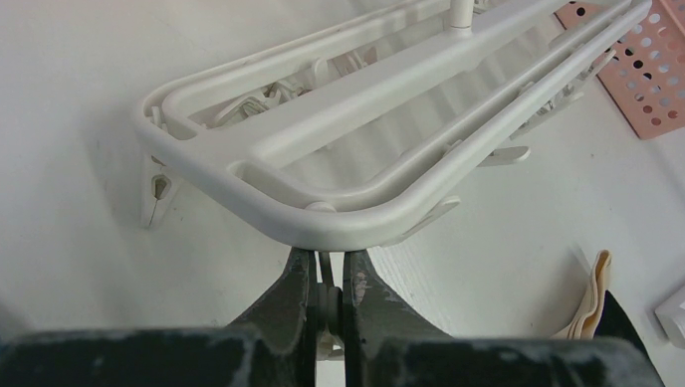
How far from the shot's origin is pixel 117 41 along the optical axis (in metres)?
0.225

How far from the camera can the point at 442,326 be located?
0.855ft

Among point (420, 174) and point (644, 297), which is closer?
point (420, 174)

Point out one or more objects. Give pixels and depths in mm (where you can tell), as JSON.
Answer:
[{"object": "hanger", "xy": [389, 84]}, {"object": "tabletop", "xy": [41, 54], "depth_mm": 205}]

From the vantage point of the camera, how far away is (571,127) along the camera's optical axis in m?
0.397

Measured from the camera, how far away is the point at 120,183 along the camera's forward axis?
20.3 centimetres

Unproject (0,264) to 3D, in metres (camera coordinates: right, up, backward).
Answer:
(-0.139, -0.029, -0.172)

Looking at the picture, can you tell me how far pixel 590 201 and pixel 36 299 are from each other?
0.398 m

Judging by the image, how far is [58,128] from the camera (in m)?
0.198

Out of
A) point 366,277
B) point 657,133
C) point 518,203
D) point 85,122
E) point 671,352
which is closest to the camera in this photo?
point 366,277

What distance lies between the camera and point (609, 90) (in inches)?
17.53

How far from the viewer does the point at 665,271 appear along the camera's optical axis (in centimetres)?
39.3

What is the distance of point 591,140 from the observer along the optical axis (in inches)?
16.00

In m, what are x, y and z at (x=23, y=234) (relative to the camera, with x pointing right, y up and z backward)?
(-0.134, -0.017, -0.179)

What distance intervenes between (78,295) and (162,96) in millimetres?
92

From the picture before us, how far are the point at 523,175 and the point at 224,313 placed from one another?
9.97 inches

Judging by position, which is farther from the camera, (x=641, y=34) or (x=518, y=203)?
(x=641, y=34)

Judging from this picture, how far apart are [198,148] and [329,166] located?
12.5 centimetres
